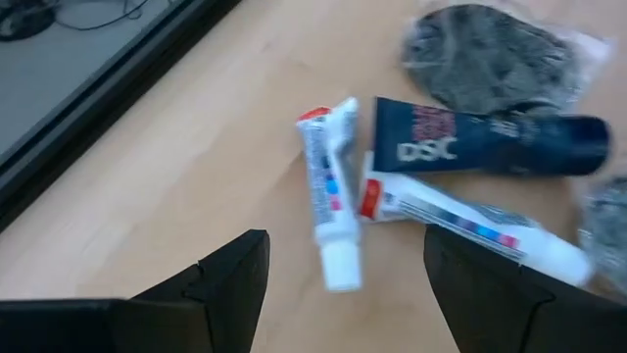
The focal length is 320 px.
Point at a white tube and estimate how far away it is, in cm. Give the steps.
Location: (325, 124)
Edges: (327, 108), (330, 291)
Apparent size = √((330 - 327)² + (291 - 108)²) = 183 px
Actual size ≈ 9.0 cm
Depth = focal length · actual size / apparent size = 320 · 9.0 / 183 = 15.7 cm
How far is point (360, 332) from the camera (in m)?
0.138
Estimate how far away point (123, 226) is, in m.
0.169
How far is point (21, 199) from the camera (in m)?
0.178
